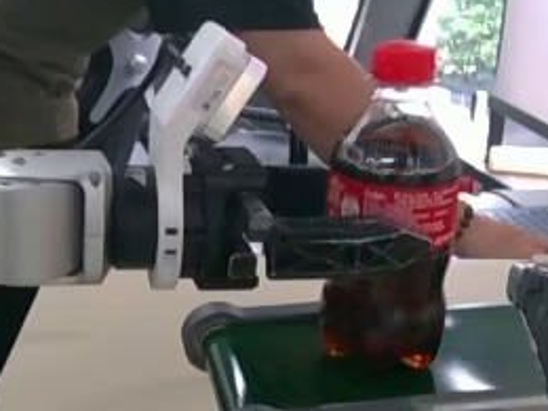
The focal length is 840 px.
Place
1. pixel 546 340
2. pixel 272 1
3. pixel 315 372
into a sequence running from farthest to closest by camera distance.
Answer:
1. pixel 272 1
2. pixel 315 372
3. pixel 546 340

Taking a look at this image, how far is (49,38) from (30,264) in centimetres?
54.4

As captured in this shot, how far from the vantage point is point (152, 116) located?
1.198 feet

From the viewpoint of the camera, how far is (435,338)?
0.414 m

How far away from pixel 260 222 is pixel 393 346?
3.90 inches

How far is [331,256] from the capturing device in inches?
14.44

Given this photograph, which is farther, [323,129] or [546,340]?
[323,129]

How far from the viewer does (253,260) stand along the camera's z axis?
375mm

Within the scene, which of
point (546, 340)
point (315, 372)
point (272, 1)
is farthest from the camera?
point (272, 1)

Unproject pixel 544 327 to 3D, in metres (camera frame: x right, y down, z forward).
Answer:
(0.031, 0.014, 0.102)

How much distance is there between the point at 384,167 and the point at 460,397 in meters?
0.110

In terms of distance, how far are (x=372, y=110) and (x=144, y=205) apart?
11.5 cm

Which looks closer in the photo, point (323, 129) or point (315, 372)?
point (315, 372)

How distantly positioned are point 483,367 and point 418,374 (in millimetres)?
34

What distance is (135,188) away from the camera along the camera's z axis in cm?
37.1

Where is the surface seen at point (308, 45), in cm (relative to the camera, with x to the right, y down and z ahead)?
(3.1, -14.7, 77.5)

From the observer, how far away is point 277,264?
1.194 ft

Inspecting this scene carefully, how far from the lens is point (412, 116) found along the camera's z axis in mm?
391

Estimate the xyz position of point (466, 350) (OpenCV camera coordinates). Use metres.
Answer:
(0.095, 0.073, 0.431)

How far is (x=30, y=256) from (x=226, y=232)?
86 millimetres

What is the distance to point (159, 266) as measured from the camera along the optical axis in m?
0.366

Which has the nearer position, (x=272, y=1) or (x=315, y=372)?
(x=315, y=372)

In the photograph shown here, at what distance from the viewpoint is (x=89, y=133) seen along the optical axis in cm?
111.8
